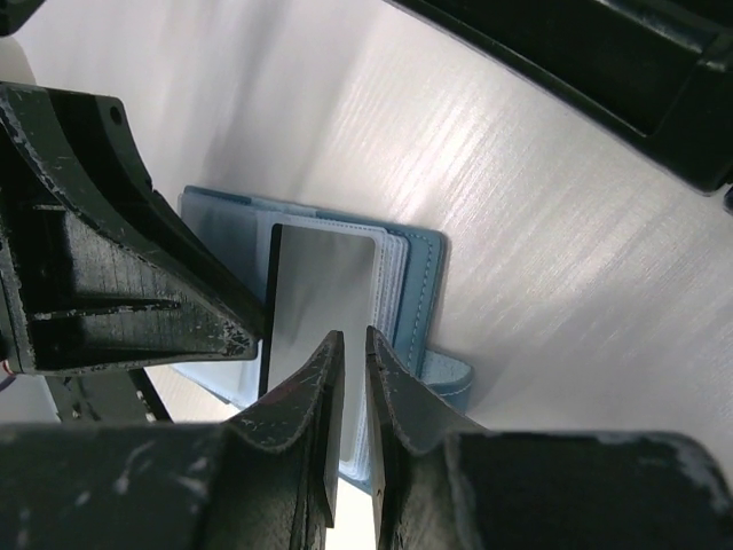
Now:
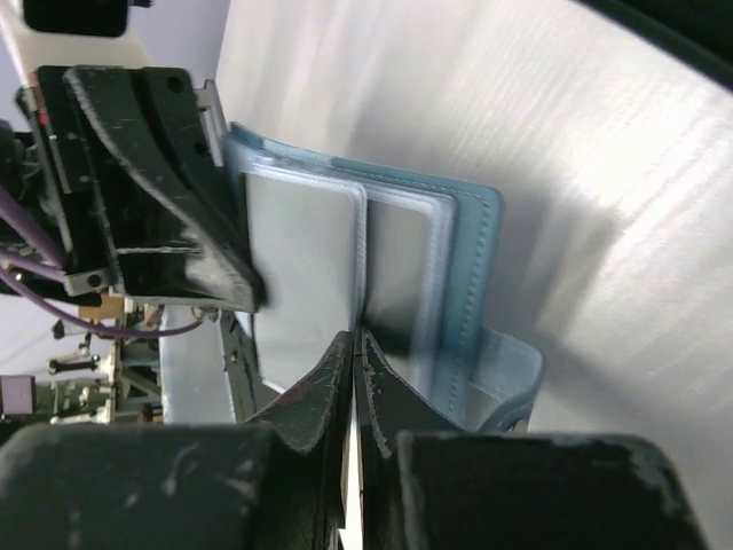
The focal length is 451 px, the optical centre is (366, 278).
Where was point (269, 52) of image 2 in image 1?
[78, 52]
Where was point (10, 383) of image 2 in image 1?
out of view
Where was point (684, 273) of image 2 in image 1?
[573, 274]
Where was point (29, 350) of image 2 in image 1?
out of view
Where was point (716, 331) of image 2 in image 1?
[603, 318]
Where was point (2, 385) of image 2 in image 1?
out of view
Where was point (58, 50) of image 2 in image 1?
out of view
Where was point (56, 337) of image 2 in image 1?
out of view
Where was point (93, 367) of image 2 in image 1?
out of view
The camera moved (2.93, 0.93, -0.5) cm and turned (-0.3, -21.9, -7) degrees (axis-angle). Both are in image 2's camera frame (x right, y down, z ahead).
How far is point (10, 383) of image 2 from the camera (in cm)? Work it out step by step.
In image 1: out of view, so can't triangulate
Depth ≈ 286.1 cm
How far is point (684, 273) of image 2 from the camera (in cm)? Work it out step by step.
In image 1: (573, 274)
Lens distortion: small
Without the rotation = (573, 274) rotated by (0.3, 21.9, 7) degrees = (840, 316)
Shift in x = 840 - 684 = 156 px
Pixels from centre = 840 - 366 = 474 px
Depth = (focal length * move right - pixels from centre * move ahead) / shift = (451 * 2.93 - 474 * (-0.5)) / 156 = (1321.43 - (-237)) / 156 = 1558.43 / 156 = 10.0 cm
